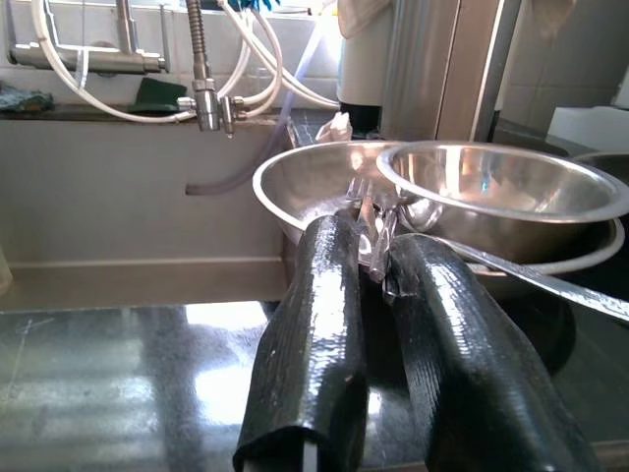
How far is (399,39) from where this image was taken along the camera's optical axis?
36.0cm

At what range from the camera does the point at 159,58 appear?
501 mm

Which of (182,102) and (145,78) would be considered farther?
(145,78)

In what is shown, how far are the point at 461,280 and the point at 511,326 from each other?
1.1cm

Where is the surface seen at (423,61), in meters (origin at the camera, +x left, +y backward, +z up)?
(-0.095, -0.352, 0.146)

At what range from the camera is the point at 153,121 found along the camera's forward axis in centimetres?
50.0

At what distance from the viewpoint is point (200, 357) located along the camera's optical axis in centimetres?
13.5

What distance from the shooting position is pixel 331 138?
37.9 centimetres

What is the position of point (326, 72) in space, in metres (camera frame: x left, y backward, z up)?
(-0.015, -0.549, 0.212)

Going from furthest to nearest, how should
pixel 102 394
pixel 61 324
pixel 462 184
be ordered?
pixel 462 184 > pixel 61 324 > pixel 102 394

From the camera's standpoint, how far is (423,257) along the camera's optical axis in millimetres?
78

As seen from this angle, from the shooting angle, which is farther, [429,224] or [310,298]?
[429,224]

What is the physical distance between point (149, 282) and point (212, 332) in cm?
46.6

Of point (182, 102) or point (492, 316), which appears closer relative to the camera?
point (492, 316)

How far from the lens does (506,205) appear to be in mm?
237

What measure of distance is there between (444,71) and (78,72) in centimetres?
40.5

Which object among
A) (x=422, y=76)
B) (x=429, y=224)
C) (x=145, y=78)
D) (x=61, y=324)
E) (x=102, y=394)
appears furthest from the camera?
(x=145, y=78)

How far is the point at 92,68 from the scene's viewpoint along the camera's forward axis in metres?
0.486

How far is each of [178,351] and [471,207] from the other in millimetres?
130

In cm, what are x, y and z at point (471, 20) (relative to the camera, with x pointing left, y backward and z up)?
(-13.0, -33.4, 17.2)

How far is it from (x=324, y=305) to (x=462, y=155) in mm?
221

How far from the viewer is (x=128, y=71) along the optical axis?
0.498 m

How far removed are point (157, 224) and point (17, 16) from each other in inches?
11.95
